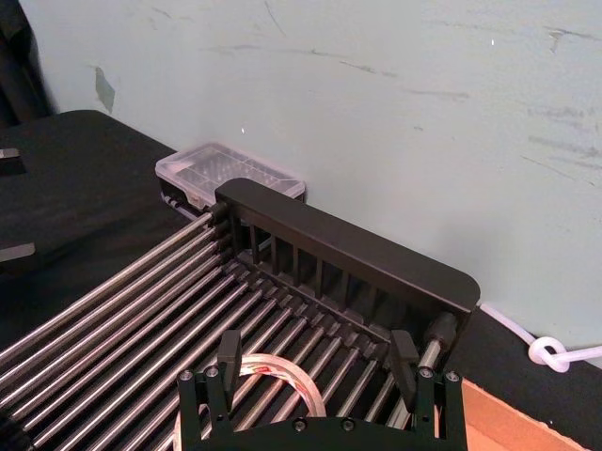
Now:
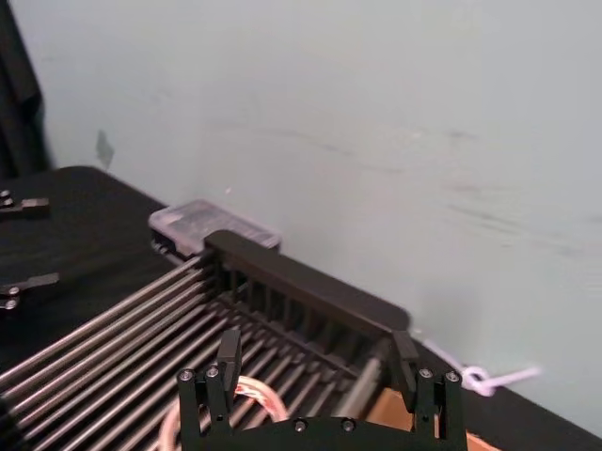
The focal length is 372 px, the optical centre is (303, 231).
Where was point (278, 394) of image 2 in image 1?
[310, 375]
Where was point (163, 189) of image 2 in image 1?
[170, 131]
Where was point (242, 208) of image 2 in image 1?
[259, 151]
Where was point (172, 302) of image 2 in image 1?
[183, 266]
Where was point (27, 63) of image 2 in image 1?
out of view
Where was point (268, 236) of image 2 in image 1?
[292, 183]
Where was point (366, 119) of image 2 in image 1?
[419, 24]
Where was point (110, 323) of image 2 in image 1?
[110, 296]
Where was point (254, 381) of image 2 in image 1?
[281, 361]
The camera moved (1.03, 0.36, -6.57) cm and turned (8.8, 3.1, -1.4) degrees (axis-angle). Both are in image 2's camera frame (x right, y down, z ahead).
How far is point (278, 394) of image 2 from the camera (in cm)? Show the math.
In image 1: (310, 375)
Lens distortion: small
With the camera's turn undone = (310, 375) rotated by (-8.8, -3.1, 1.4) degrees = (285, 445)
Shift in y = 445 - 394 = 51 px
Pixels from centre = 445 - 231 = 214 px
Depth = (focal length × move down - pixels from centre × move ahead) / shift = (372 × 0.36 - 214 × (-6.57)) / 51 = (133.92 - (-1405.98)) / 51 = 1539.9 / 51 = 30.2 cm
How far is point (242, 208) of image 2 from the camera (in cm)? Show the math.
In image 1: (259, 151)
Lens distortion: small
With the camera's turn undone = (259, 151) rotated by (-8.8, -3.1, 1.4) degrees = (241, 208)
Shift in x = 241 - 242 = -1 px, too small to triangulate
Depth by eye ≈ 50.2 cm
